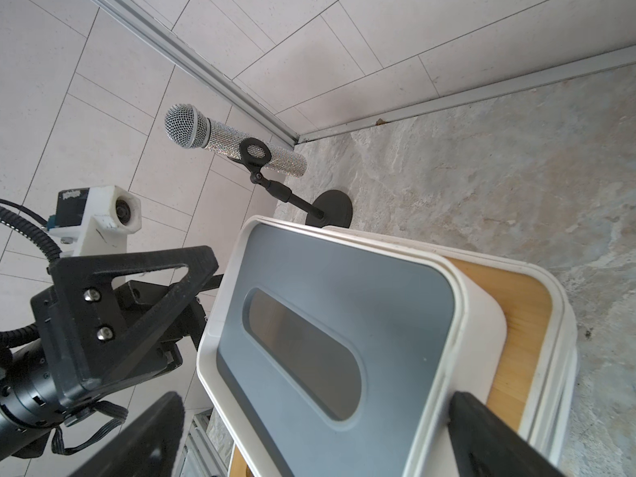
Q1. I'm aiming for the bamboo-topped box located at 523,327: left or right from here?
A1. Right.

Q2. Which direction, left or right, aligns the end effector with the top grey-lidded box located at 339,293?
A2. Right.

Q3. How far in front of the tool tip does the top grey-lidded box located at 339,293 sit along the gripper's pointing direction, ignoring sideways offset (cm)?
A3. 5.8 cm.

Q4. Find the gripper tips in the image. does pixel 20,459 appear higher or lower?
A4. Lower.

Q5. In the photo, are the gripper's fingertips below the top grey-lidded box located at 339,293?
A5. Yes.

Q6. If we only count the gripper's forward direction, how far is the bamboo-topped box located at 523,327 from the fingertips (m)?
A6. 0.038 m.

